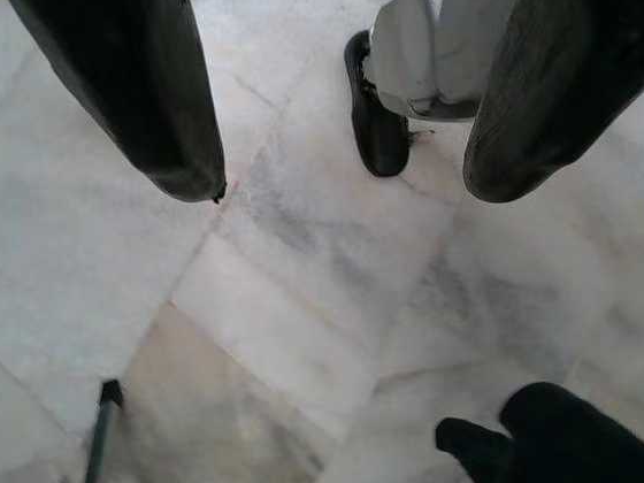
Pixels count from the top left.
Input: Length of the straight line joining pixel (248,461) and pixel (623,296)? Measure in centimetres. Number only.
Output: 57.8
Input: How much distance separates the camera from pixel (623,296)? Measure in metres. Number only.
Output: 0.651
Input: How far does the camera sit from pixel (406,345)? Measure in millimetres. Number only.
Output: 637
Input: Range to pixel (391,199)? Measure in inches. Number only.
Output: 24.7
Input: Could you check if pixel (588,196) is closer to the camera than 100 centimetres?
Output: Yes.
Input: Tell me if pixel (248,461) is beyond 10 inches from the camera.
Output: Yes.
